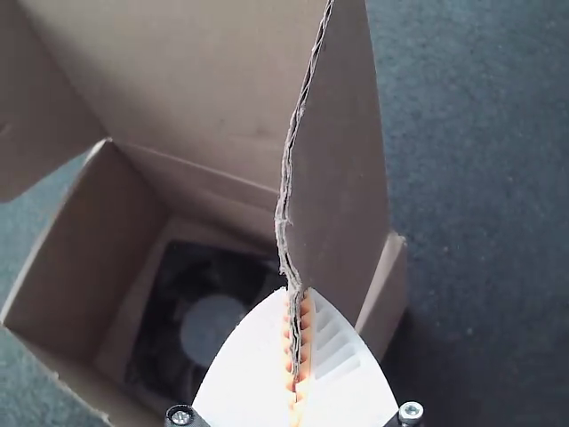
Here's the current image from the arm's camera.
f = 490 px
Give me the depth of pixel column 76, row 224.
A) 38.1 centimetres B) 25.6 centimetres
B
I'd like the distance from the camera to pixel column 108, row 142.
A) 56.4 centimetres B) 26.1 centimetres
B
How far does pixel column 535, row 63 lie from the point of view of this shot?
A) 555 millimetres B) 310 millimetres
B
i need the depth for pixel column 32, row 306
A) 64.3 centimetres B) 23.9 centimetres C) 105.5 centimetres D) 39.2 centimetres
B
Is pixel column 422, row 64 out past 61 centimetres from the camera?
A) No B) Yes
A
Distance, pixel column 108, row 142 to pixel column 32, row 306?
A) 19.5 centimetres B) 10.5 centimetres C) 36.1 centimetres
B
